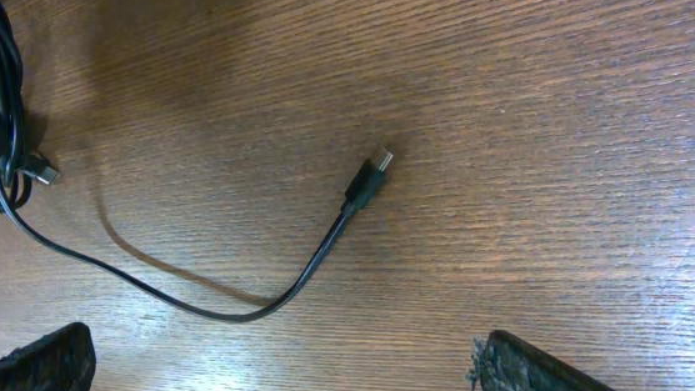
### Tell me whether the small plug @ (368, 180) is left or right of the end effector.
right

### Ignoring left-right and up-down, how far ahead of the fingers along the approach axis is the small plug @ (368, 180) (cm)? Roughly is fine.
7

